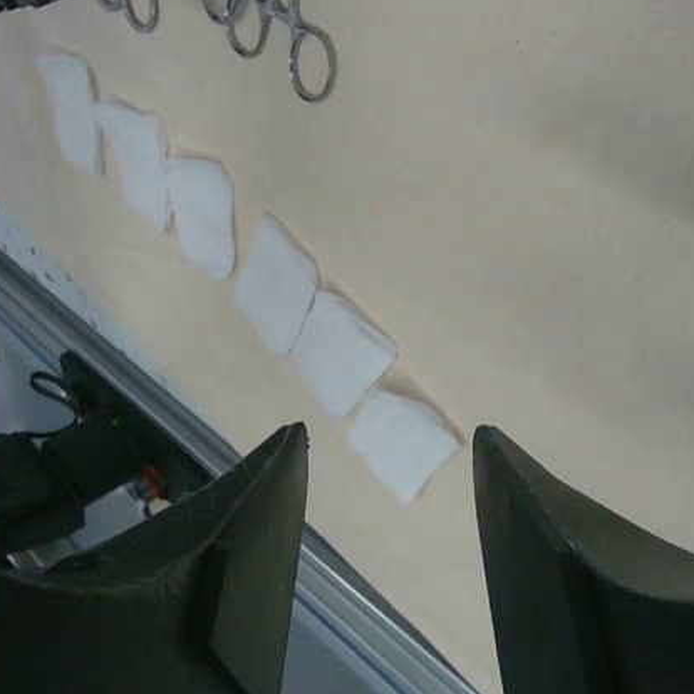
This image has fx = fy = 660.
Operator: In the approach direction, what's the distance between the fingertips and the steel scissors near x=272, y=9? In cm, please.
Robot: 19.4
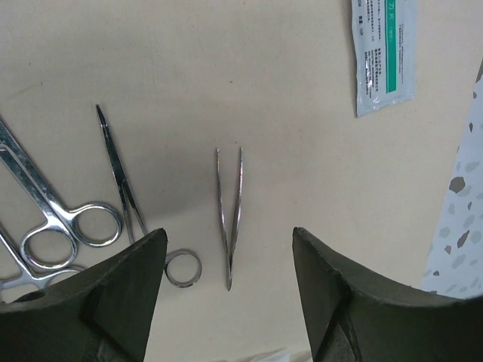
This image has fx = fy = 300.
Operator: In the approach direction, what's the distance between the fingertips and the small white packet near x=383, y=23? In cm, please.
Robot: 11.1
